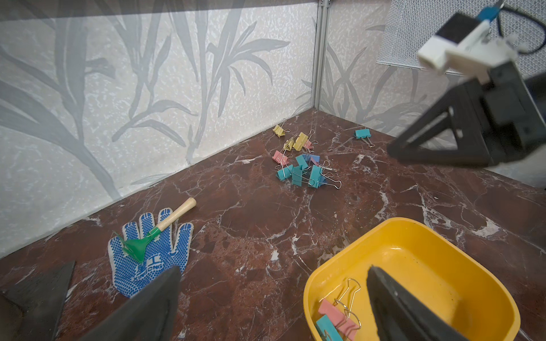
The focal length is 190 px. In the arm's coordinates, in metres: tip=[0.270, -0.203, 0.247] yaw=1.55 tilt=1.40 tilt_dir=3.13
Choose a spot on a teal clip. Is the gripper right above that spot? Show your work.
Teal clip: pixel (330, 329)
Where the gripper would land: below the image
Gap right in the image ≈ 0.069 m
Gap up in the image ≈ 0.036 m
Image right, in the arm's axes = (cos(yaw), sin(yaw)) = (cos(1.55), sin(1.55)) = (0.021, 1.000)
Image up, in the arm's axes = (-sin(yaw), cos(yaw)) = (-1.000, 0.021)
Move = gap right * image right + gap up * image up = 0.069 * (0.021, 1.000) + 0.036 * (-1.000, 0.021) = (-0.035, 0.070) m
Target = tip + move = (0.270, -0.203) + (-0.035, 0.070) = (0.235, -0.133) m
Length of the move = sqrt((-0.035)^2 + 0.070^2) = 0.078 m
Lined up (within 0.02 m)? 0.078 >= 0.02, so no
